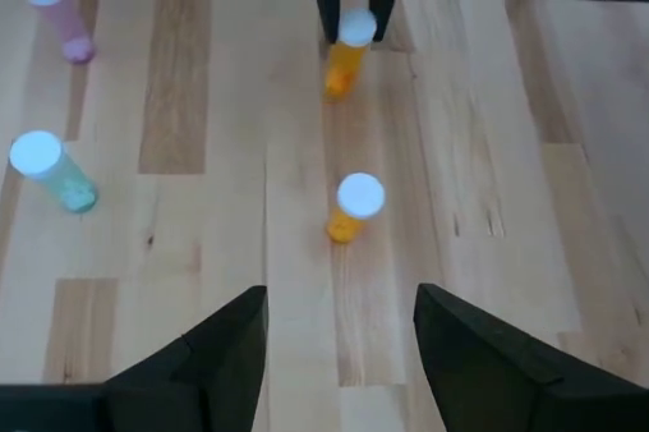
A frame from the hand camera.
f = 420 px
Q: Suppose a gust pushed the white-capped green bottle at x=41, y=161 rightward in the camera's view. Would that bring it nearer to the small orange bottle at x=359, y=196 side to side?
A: Yes
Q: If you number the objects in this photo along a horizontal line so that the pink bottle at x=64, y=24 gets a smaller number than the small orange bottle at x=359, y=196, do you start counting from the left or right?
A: Left
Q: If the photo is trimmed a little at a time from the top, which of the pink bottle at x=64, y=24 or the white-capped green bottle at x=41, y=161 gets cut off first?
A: The pink bottle
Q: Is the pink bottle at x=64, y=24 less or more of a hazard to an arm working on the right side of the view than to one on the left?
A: Less
